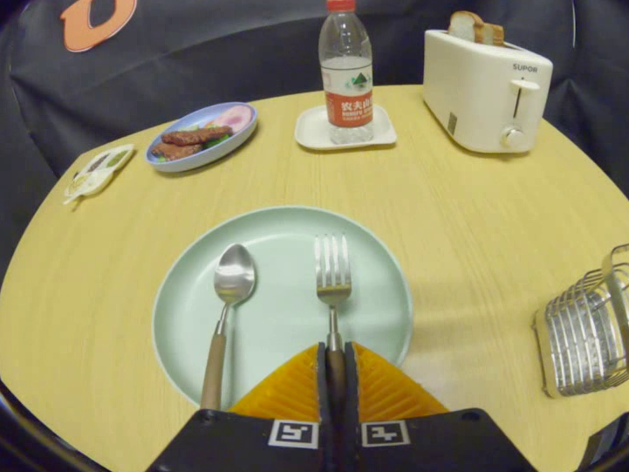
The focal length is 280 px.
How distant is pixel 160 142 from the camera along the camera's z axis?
43.3 centimetres

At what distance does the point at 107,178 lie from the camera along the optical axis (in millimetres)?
415

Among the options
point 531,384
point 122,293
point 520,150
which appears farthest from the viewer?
point 520,150

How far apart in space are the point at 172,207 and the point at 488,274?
0.38m

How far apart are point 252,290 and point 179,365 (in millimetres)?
100

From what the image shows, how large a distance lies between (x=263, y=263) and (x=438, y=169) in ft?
0.78

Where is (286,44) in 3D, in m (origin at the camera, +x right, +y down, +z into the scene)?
(-0.080, -0.515, 0.509)

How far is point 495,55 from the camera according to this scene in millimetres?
189

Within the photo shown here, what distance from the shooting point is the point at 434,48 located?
288 millimetres

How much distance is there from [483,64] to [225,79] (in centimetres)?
60.0

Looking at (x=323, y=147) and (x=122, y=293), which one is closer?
(x=122, y=293)

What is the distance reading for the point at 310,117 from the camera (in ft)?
1.42

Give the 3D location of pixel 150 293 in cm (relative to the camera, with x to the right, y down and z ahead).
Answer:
(-16.9, 6.8, 24.7)

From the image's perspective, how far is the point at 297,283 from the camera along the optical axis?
232 millimetres

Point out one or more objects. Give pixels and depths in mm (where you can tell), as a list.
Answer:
- pale green plate (376,290): 213 mm
- water bottle (345,71)
- white toaster (485,89): 230 mm
- fork (332,277): 198 mm
- wire cutlery holder (611,320)
- spoon (229,303): 219 mm

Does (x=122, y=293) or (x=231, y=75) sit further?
(x=231, y=75)

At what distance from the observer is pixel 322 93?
51.2cm

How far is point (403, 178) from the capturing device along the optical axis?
0.31 metres
